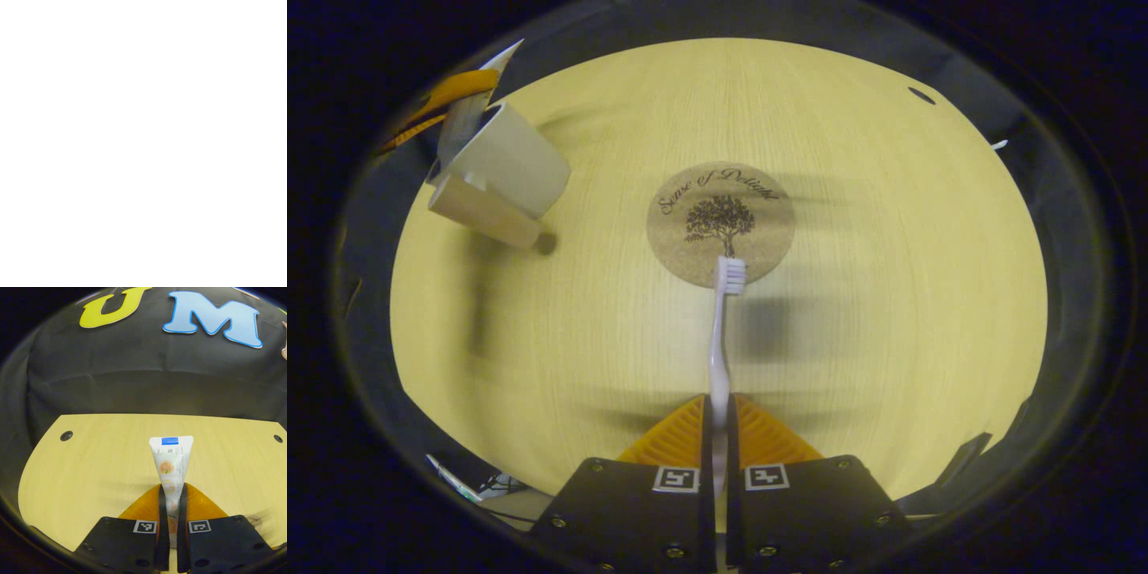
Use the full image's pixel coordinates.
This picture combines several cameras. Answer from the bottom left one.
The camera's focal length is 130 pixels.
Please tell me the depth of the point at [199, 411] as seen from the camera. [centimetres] It's 53.0 centimetres away.
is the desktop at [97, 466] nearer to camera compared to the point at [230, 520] No.
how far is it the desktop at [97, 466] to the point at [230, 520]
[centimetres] Roughly 34.1 centimetres in a straight line.
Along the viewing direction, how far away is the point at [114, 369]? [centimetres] The point at [114, 369] sits about 49.4 centimetres away.
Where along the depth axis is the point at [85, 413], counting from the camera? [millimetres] That's 631 millimetres.
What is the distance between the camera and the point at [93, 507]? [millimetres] It's about 233 millimetres away.
